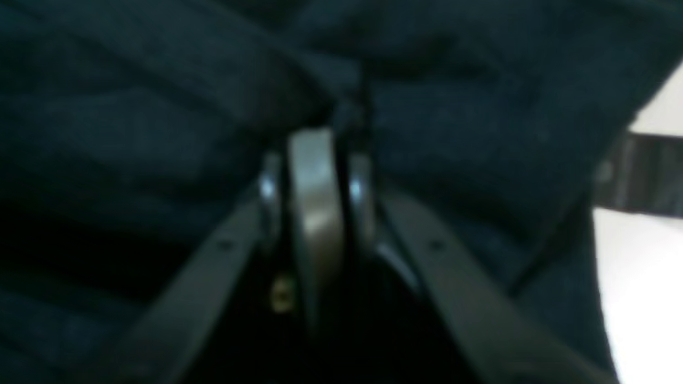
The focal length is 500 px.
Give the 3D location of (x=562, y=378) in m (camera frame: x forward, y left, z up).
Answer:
(0.056, -0.025, -0.021)

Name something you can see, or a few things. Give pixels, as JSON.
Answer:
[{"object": "t-shirt", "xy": [23, 108]}]

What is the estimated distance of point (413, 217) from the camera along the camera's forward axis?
0.091m

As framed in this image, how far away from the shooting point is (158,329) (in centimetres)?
6.5

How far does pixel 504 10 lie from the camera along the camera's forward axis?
0.400ft

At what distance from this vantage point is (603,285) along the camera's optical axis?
0.131m

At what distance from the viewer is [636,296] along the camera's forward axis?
0.435 ft

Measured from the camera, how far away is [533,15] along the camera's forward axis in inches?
4.80

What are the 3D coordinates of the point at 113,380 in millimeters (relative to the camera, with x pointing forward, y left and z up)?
(56, 26, -22)

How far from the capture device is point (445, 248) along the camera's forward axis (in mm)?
82

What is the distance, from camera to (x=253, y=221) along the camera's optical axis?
92 millimetres
